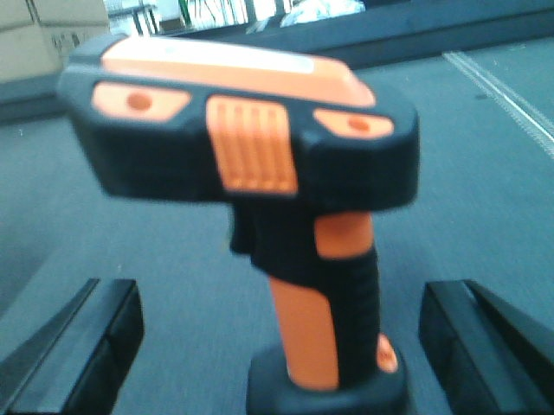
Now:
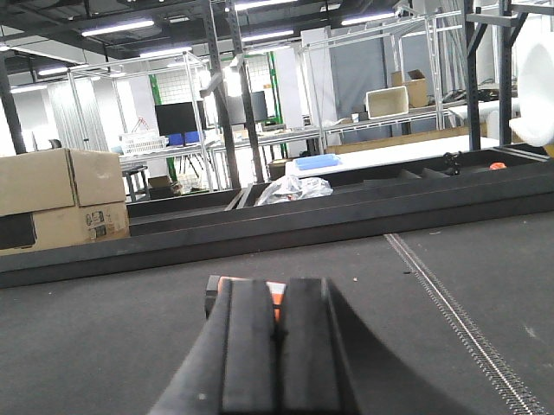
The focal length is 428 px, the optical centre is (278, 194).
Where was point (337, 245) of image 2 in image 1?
[377, 69]
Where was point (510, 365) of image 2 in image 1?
out of view
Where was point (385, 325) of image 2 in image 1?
[452, 166]
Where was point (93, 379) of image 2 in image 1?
[44, 235]
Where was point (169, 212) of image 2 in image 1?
hidden
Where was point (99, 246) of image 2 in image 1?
hidden
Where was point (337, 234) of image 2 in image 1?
[377, 55]
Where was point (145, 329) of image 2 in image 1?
hidden
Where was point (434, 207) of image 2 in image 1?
[519, 12]
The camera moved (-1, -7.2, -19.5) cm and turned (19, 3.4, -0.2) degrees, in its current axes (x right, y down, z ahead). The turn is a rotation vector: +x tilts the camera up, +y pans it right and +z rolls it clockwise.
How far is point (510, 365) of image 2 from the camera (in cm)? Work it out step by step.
Match in image 1: out of view, so can't triangulate
Estimated depth ≈ 46.5 cm
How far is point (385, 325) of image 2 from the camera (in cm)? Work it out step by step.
Match in image 1: (452, 166)
Lens distortion: small
Without the rotation = (452, 166) rotated by (-19, -3.4, 0.2) degrees = (428, 310)
Parallax in x = 428 − 385 = 43 px
Pixels from centre = 428 − 278 = 150 px
Depth = (focal length × move right − pixels from centre × move ahead) ÷ parallax = (428 × (-1) − 150 × (-19.5)) ÷ 43 = (-428 − (-2925)) ÷ 43 = 2497 ÷ 43 = 58.1 cm
